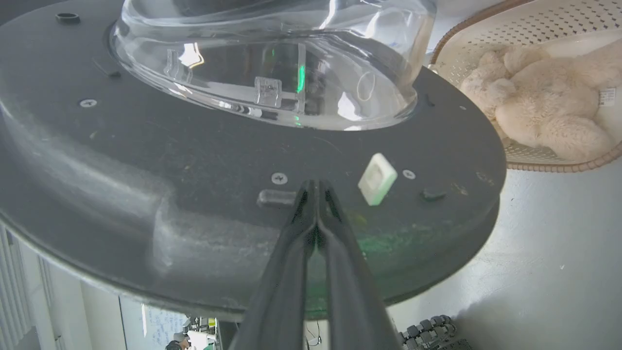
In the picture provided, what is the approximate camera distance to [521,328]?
442 mm

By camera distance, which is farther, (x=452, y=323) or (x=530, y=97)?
(x=452, y=323)

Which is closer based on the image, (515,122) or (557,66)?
(557,66)

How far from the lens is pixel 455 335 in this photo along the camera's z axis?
0.550 m

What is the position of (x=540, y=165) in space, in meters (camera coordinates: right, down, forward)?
(0.308, -0.007, 0.311)

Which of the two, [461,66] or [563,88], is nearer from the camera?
[563,88]

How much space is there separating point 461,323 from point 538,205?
1.089 feet

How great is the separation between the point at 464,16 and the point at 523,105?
0.610ft

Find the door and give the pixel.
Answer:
(145,160)

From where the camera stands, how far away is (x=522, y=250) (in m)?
0.454

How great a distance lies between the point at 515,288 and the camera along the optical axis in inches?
18.17

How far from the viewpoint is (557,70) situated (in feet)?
1.065

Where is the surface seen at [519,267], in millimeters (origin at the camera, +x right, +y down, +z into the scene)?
(413, 191, 458)

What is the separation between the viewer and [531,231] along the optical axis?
1.442ft

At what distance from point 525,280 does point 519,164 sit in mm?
275

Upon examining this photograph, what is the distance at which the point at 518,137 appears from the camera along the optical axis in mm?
384

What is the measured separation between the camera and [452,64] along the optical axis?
45.9cm

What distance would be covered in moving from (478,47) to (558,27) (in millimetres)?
114
